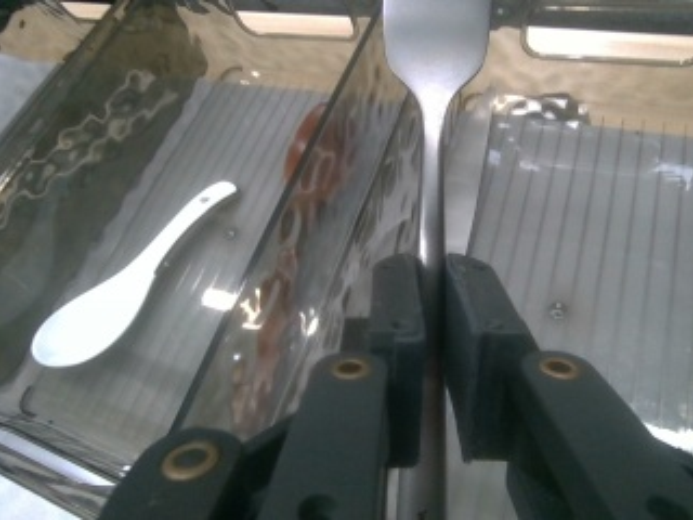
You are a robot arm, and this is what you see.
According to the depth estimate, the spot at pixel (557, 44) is 0.23 m from the camera.
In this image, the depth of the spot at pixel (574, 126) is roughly 0.25 m.
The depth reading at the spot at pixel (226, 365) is 0.17 m.
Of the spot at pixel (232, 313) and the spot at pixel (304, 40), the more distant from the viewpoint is the spot at pixel (304, 40).
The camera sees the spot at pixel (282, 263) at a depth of 0.19 m.
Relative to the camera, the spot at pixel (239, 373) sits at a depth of 0.18 m.
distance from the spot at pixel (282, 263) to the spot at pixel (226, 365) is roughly 0.04 m
